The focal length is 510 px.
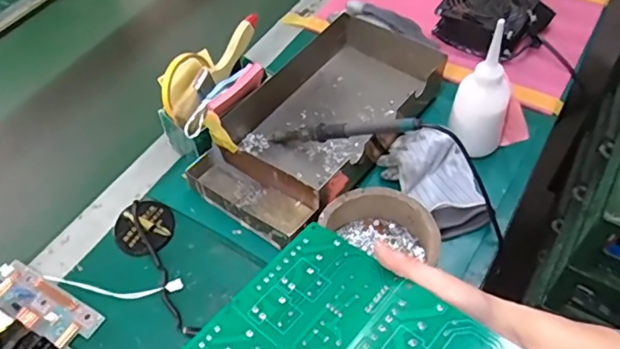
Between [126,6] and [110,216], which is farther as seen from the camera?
[126,6]

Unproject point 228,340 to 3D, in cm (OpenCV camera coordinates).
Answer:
(-5.7, 11.5, 35.4)

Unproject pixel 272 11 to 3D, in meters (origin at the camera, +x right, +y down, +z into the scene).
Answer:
(-0.064, -0.275, 0.862)

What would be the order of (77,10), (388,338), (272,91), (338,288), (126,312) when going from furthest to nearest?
1. (77,10)
2. (272,91)
3. (126,312)
4. (338,288)
5. (388,338)

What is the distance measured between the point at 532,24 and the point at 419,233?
39.5 cm

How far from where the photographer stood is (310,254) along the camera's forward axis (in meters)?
0.388

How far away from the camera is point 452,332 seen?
326 mm

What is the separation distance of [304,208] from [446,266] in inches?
6.59

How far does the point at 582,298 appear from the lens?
83.1 centimetres

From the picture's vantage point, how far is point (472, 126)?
60.9 cm

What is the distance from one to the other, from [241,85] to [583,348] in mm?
434

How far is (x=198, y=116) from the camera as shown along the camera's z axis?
59.0cm

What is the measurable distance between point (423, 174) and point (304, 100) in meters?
0.197

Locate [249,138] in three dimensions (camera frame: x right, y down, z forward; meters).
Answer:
(-0.078, -0.047, 0.662)

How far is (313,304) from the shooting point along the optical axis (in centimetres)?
36.0

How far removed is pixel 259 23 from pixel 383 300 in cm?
61.7

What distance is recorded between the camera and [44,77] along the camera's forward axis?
0.752m

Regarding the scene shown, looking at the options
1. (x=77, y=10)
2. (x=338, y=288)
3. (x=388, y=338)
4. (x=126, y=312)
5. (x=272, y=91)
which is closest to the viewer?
(x=388, y=338)

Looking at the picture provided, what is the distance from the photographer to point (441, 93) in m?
0.711

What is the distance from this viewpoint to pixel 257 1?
88.0cm

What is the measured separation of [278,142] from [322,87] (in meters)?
0.114

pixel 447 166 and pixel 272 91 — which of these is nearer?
pixel 447 166

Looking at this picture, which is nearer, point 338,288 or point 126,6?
point 338,288
